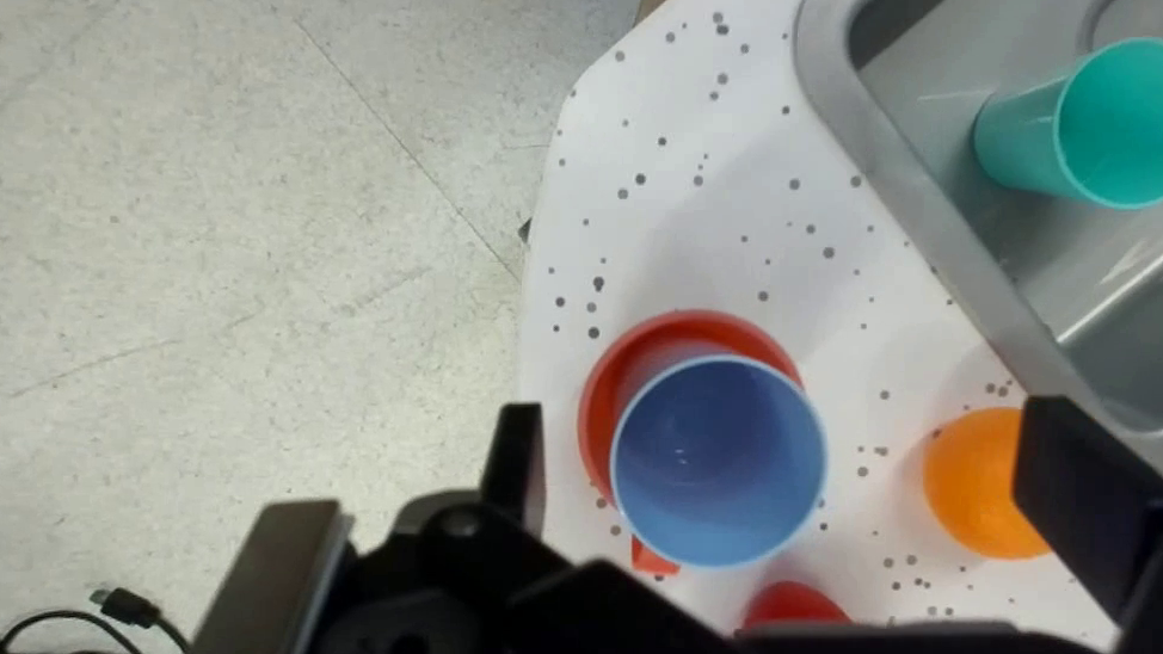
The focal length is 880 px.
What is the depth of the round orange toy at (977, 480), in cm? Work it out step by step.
Real size ≈ 4.0 cm
Opposite edges: (964, 415), (994, 557)
Apparent size = √((994 − 964)² + (557 − 415)²) = 145 px
Depth = focal length × real size ÷ apparent size = 880 × 4.0 ÷ 145 = 24.3 cm
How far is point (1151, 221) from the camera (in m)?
0.318
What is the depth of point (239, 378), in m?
0.802
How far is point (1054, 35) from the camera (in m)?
0.319
